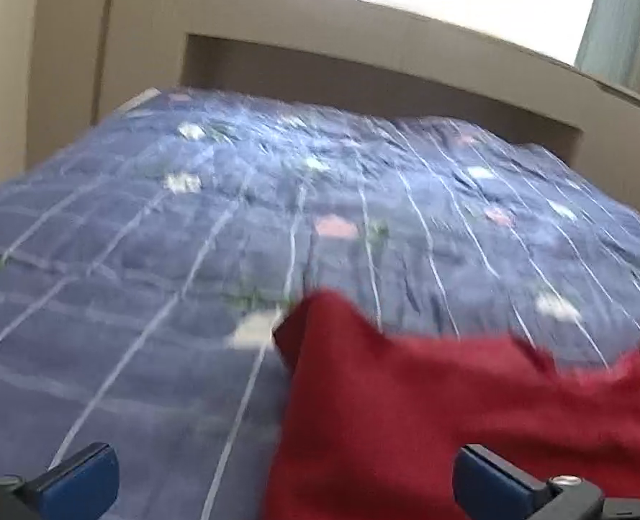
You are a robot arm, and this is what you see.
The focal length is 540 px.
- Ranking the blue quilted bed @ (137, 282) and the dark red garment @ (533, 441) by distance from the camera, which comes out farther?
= blue quilted bed
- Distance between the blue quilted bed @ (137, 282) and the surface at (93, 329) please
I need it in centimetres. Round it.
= 7
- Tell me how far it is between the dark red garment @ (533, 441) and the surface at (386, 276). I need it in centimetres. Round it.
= 22
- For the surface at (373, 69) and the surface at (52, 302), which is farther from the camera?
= surface at (373, 69)
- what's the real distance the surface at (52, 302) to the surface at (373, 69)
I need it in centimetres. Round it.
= 167
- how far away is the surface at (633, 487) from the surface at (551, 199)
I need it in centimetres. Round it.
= 73
